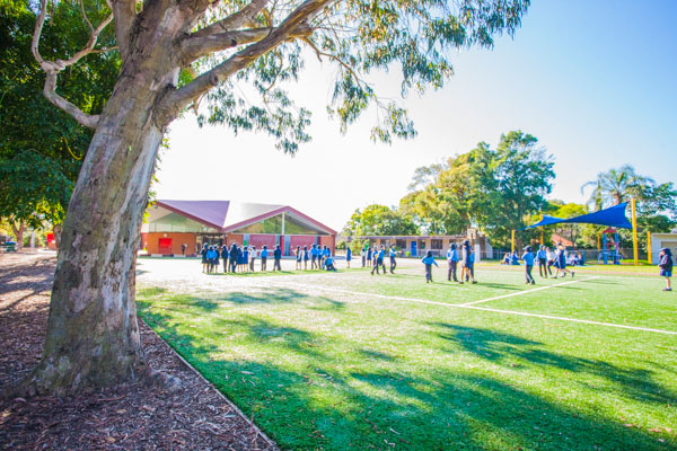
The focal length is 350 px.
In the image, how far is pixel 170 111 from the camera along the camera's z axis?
12.5 feet

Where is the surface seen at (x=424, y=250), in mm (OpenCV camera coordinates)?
(11776, 3463, 47250)

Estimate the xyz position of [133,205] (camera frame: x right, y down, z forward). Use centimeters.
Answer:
(-216, -21, 366)

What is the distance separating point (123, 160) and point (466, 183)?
4446cm

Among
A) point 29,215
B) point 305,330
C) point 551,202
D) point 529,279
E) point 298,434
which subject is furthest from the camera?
point 551,202

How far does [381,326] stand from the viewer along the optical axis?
6391mm

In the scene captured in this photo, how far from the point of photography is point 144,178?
12.4ft

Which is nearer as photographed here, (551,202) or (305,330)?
(305,330)

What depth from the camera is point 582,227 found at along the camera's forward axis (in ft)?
159

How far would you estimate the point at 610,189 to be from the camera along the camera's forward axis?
1528 inches

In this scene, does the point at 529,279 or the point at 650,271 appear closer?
the point at 529,279

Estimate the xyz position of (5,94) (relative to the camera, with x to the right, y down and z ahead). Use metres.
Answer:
(-7.02, -2.77, 7.30)

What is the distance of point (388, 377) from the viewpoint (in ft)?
12.9

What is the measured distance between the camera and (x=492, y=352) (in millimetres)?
4914

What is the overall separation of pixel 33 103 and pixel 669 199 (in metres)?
53.4

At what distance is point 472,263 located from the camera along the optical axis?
14398 millimetres

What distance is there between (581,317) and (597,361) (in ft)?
11.0

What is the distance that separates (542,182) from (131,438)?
51261 millimetres

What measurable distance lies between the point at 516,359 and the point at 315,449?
3.29m

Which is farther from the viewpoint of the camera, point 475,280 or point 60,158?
point 475,280

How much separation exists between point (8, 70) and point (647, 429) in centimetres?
1220

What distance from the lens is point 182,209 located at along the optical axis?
1582 inches

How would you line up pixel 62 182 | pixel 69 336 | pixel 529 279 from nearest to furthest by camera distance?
pixel 69 336 < pixel 62 182 < pixel 529 279
